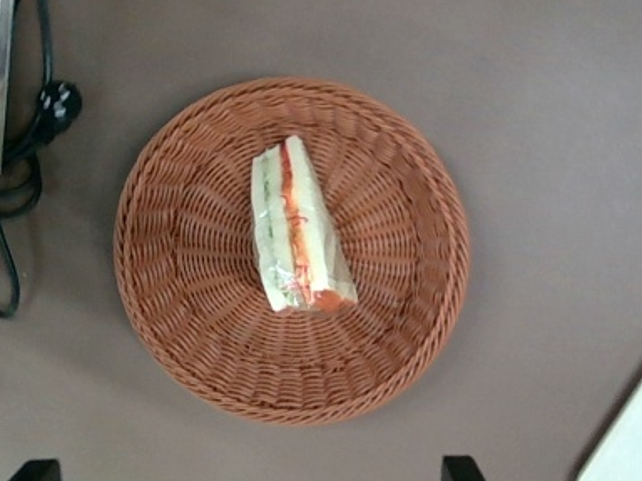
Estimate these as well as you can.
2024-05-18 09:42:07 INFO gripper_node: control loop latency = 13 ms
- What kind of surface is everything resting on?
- A plain, smooth grey surface
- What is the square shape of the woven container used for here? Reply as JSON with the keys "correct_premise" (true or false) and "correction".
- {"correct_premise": false, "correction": "The woven container is round, not square."}
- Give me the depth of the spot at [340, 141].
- I'd estimate 55.0 centimetres.
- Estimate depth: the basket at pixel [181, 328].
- Maybe 58.3 centimetres.
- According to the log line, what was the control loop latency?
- The control loop latency was 13 ms.
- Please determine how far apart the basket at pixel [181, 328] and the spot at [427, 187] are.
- About 25.1 centimetres apart.
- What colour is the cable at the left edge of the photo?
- Black
